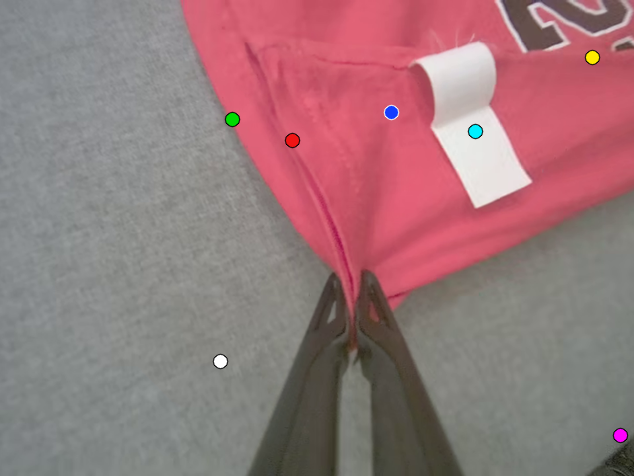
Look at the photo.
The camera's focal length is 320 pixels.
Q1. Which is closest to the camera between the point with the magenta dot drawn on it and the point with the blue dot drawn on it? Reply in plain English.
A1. The point with the blue dot drawn on it is closer.

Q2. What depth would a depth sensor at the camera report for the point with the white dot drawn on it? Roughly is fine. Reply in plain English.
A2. 11 cm or so.

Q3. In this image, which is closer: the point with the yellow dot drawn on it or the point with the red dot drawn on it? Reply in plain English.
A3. The point with the red dot drawn on it, it seems.

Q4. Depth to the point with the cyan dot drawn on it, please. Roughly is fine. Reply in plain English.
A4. Roughly 12 cm from the viewpoint.

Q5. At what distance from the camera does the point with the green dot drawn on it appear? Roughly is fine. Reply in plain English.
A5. Maybe 12 cm.

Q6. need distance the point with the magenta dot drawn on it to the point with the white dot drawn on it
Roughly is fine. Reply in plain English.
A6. They're about 20 cm apart.

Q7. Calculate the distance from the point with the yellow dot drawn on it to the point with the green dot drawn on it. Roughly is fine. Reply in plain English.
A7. Just about 17 cm.

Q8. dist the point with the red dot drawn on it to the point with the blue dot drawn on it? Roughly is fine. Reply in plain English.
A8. Somewhere around 4 cm.

